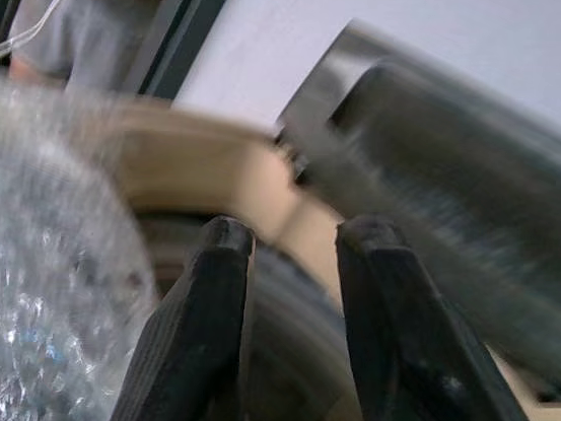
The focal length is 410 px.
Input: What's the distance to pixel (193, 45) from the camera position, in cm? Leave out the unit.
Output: 75.2
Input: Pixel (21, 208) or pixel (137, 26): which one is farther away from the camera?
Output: pixel (137, 26)
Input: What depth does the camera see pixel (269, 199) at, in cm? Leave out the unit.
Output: 46.1
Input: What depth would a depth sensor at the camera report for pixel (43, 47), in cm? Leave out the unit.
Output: 98.4
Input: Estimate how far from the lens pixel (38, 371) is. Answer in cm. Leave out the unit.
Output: 10.7
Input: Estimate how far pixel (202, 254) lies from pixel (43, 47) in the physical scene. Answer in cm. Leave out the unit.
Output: 115.1
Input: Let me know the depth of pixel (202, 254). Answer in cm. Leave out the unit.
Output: 7.7
